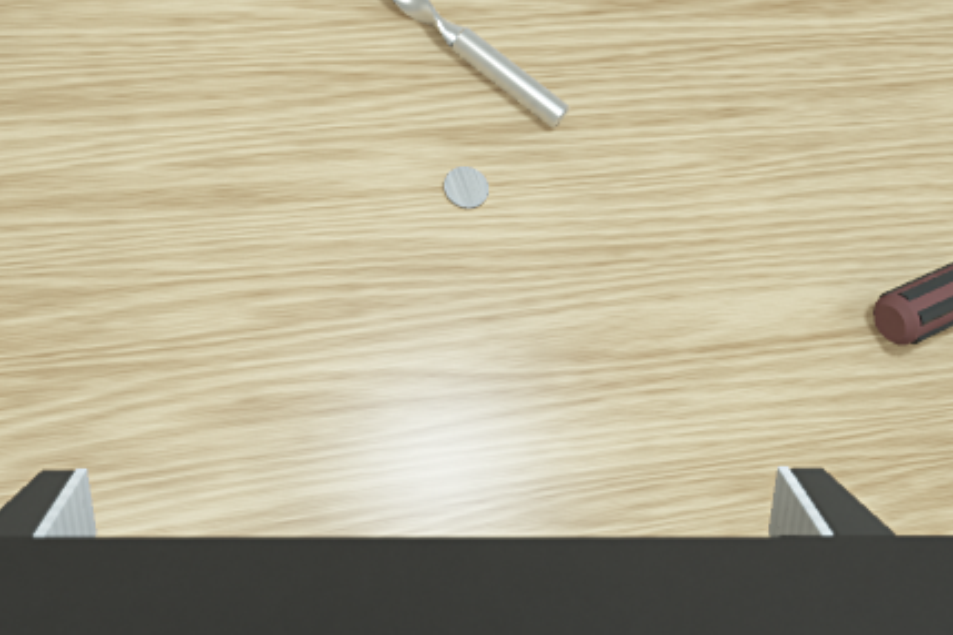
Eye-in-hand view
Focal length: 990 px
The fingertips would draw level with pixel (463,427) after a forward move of 20.8 centimetres.
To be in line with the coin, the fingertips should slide 1.5 centimetres right.
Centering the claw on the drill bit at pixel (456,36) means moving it 1.2 centimetres right and 3.8 centimetres up.
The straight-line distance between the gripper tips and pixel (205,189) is 26.9 centimetres.
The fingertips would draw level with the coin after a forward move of 27.4 centimetres.
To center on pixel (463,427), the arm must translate right.
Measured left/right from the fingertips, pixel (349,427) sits 2.9 centimetres left.
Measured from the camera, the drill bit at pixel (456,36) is 42.4 centimetres away.
